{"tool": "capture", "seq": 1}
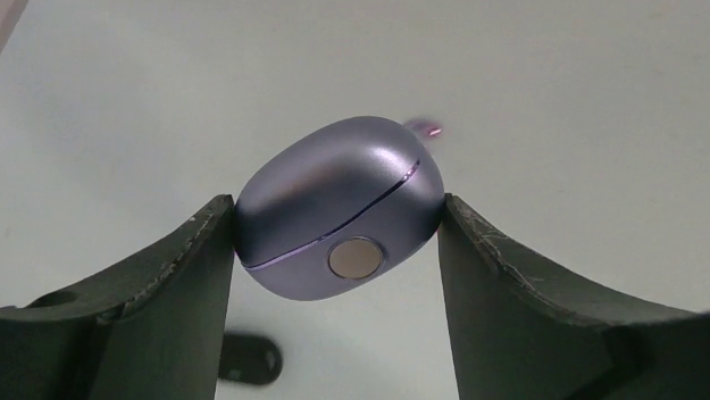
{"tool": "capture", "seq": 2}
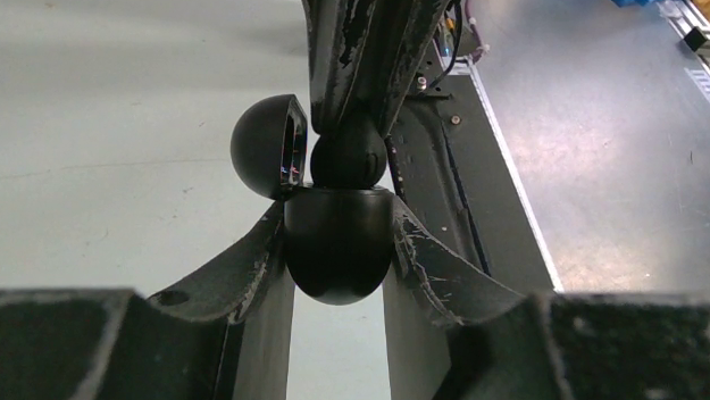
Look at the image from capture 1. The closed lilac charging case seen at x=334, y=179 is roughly 61 millimeters across.
